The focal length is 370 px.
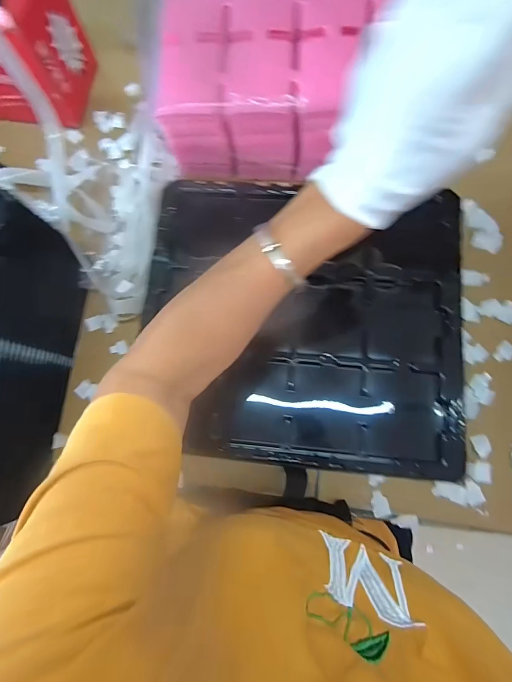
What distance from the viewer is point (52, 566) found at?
6.56 inches

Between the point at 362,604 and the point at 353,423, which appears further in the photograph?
the point at 353,423

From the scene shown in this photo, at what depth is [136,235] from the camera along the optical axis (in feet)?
1.561

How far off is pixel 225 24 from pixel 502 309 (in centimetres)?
45.7

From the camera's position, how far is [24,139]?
0.594 m

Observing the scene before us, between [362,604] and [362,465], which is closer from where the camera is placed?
[362,604]

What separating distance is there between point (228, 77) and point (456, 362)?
40.0 centimetres

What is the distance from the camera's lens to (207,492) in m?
0.393

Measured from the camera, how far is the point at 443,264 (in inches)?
17.12

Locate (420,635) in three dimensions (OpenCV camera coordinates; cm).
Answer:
(10.2, 18.3, 22.8)

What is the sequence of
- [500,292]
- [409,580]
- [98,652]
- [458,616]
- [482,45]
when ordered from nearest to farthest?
[98,652] → [482,45] → [458,616] → [409,580] → [500,292]

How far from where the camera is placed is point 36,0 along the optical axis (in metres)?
0.427

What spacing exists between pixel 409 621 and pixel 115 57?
846 mm

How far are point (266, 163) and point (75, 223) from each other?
25.3 centimetres

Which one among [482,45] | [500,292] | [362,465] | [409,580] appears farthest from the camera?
[500,292]

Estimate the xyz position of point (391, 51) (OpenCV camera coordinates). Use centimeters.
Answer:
(7.4, -15.9, 20.2)

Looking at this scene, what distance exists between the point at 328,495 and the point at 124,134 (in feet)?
1.839

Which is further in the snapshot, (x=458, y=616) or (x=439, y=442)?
(x=439, y=442)

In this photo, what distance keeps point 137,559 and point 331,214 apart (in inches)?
9.14

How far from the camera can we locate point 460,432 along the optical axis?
380 mm

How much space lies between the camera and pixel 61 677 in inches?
5.24

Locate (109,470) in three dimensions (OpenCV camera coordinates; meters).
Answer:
(-0.084, 0.074, 0.210)

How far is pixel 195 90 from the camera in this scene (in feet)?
1.335
